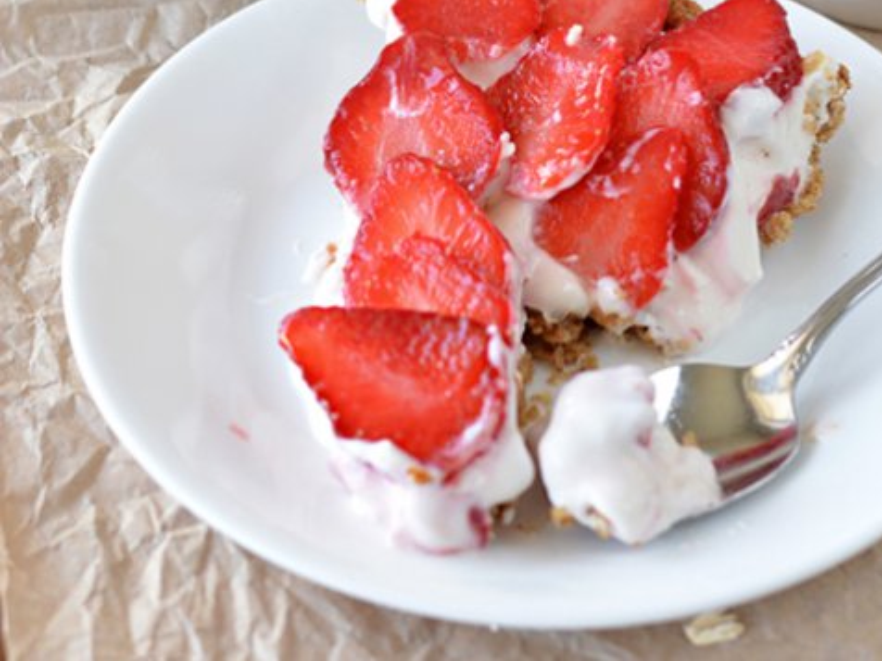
Estimate the scattered oat at <714, 628>'s real width, not how big it looks in the image. In m, please. Digits only.
=> 0.006
What's the physical length of the red strawberry at <403, 378>, in m? Digits only.
=> 0.042
What distance separates the scattered oat at <714, 628> from the camera, in m? Digits only.
=> 0.477
Quick question, how long is the scattered oat at <714, 628>, in m? Digits only.
=> 0.011
Tell me the distance between the camera and the strawberry cheesecake tart at <547, 230>. In m, please. Digits only.
=> 0.501
